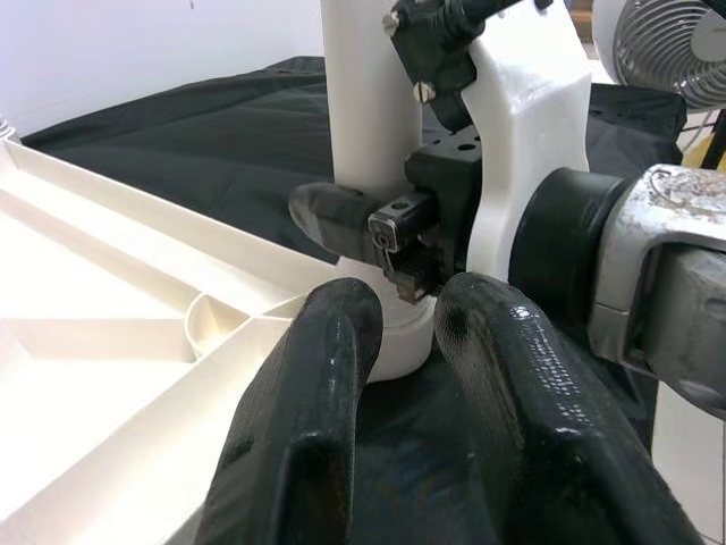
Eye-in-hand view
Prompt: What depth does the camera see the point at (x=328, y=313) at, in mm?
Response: The depth is 81 mm.

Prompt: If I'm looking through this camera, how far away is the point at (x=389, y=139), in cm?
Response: Depth: 16.3 cm.

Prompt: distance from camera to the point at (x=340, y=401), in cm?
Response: Its depth is about 6.2 cm.

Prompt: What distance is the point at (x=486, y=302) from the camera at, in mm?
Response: It's roughly 76 mm from the lens.

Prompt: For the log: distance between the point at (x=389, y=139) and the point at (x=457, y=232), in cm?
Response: They're about 4.9 cm apart.

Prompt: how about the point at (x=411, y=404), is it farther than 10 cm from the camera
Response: Yes.

